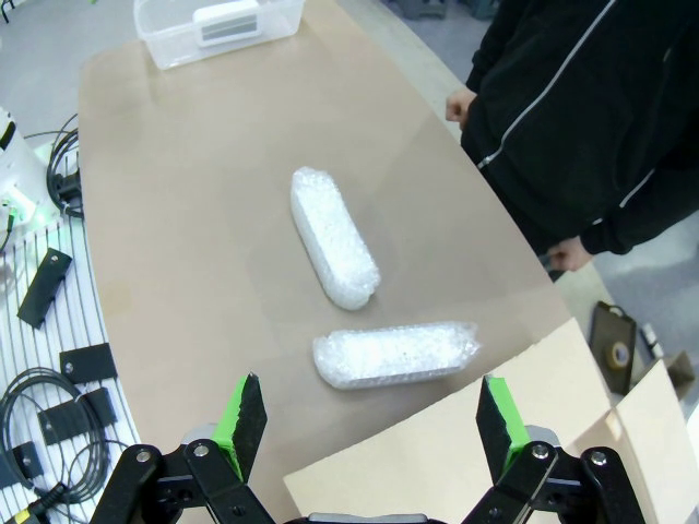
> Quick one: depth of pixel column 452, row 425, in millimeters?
329 millimeters
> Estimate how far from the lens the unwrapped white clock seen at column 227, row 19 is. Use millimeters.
574 millimeters
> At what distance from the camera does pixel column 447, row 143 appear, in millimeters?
620 millimeters
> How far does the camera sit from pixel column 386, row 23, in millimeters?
2095 millimeters
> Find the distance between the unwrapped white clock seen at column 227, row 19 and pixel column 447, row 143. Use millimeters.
442 millimeters
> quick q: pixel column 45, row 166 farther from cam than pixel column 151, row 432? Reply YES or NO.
YES
